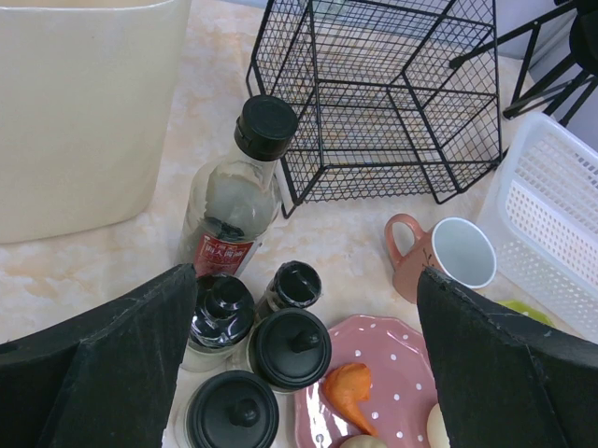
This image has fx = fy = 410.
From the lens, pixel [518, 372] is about 3 inches away.
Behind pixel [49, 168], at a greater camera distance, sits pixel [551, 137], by 13 inches.
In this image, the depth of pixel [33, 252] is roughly 15 inches.
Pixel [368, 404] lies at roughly 16 inches from the camera.
